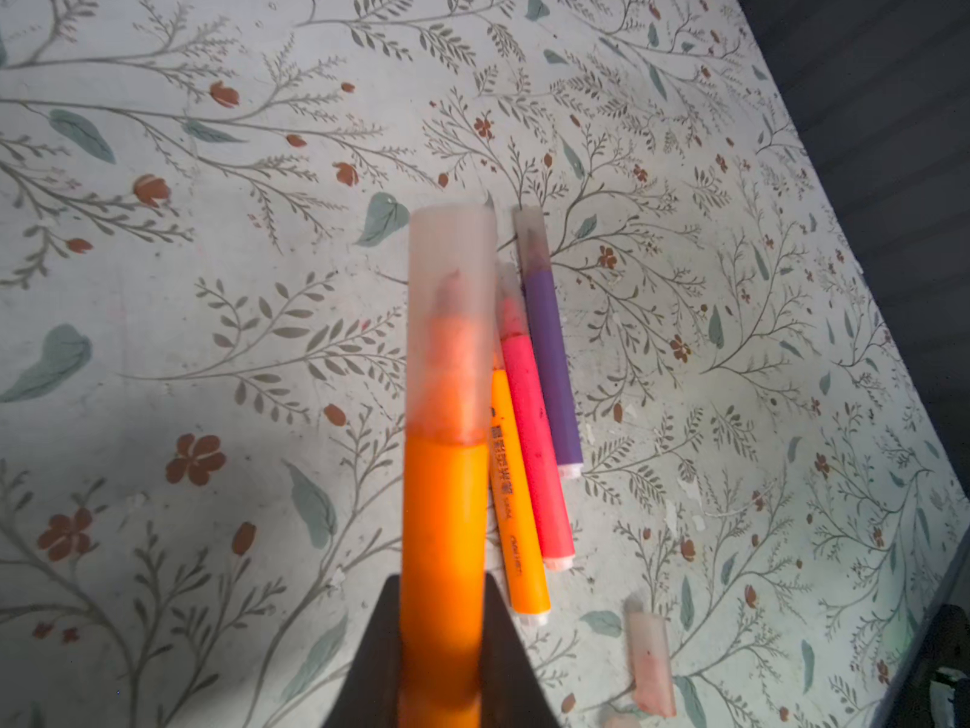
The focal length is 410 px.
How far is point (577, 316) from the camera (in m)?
0.233
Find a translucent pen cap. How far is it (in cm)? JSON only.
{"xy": [510, 299], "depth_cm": 19.9}
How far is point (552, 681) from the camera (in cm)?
17.1
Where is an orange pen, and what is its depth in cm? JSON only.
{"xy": [450, 673], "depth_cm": 6.8}
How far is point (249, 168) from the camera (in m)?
0.168
